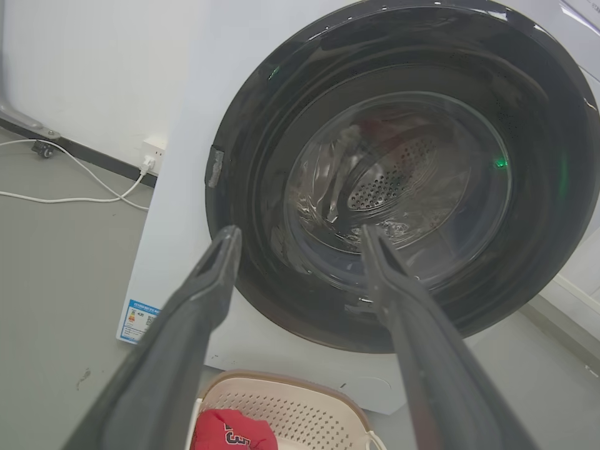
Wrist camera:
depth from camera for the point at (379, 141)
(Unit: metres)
0.431

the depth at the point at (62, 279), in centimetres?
68.8

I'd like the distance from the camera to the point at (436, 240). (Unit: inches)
19.7

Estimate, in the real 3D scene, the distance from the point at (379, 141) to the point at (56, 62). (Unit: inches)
40.9

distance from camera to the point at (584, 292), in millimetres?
1364

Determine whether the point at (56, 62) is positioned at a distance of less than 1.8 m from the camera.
Yes

